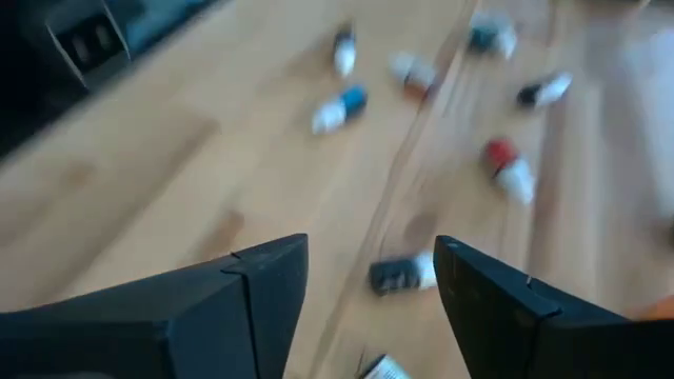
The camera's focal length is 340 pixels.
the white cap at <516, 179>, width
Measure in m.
0.024 m
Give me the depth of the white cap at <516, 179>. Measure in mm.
223 mm
